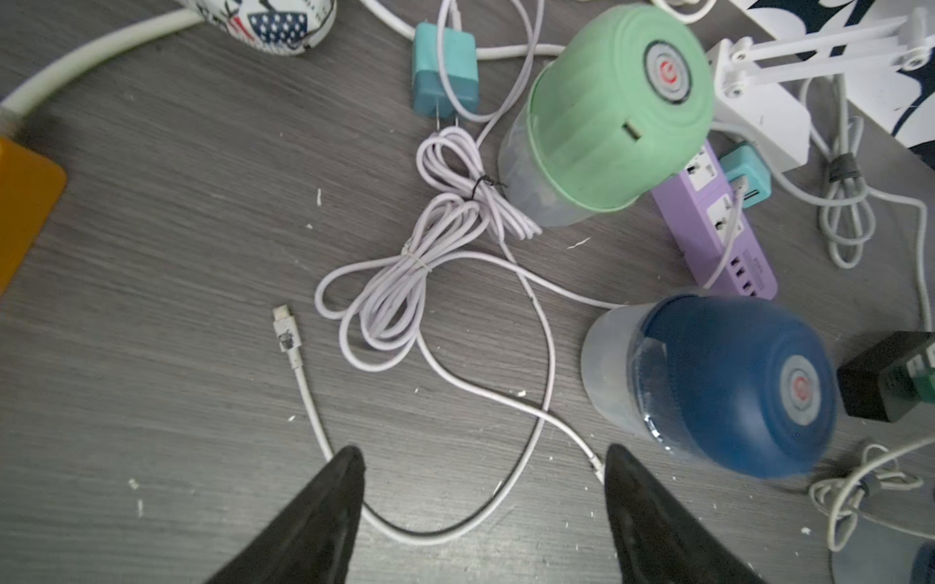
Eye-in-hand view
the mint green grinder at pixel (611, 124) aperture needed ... 8.0 centimetres
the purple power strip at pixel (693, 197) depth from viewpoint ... 26.1 centimetres
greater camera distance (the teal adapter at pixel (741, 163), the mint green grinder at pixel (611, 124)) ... the teal adapter
